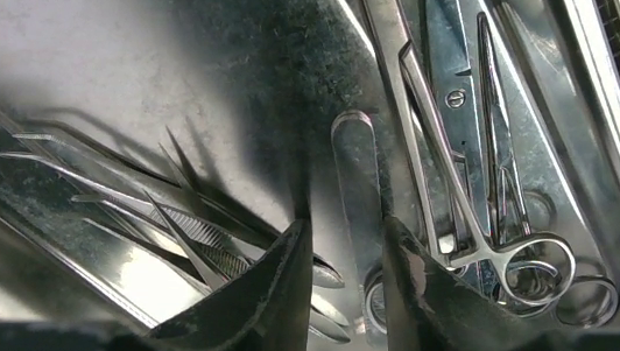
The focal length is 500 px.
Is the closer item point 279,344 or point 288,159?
point 279,344

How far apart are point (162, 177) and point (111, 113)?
0.022m

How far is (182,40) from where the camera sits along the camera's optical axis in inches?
4.81

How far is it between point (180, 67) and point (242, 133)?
23 mm

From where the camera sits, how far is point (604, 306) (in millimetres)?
177

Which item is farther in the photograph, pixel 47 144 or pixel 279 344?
pixel 47 144

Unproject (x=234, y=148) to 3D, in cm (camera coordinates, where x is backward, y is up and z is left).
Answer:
(-13.9, 0.7, 2.0)

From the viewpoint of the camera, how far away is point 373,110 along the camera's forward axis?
0.132 metres

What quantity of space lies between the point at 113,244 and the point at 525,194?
126 millimetres

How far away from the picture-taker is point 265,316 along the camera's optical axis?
78 millimetres

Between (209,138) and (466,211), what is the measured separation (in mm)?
77

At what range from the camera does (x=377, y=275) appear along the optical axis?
0.545ft

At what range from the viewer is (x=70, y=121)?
13.5 cm

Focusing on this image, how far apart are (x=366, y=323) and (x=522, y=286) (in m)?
0.056

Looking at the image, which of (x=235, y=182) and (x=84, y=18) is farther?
(x=235, y=182)

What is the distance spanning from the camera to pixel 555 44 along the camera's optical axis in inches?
4.77

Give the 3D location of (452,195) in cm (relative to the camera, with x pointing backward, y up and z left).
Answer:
(-14.5, -0.6, -4.2)

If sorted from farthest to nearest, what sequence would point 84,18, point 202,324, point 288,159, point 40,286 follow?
point 40,286
point 288,159
point 84,18
point 202,324

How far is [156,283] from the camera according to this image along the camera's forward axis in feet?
0.555

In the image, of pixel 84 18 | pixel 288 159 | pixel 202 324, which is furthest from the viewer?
pixel 288 159

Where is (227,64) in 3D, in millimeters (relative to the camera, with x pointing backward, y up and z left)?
(-125, 27, 20)

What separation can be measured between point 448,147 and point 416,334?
0.075m

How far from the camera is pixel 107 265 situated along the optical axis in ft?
0.541
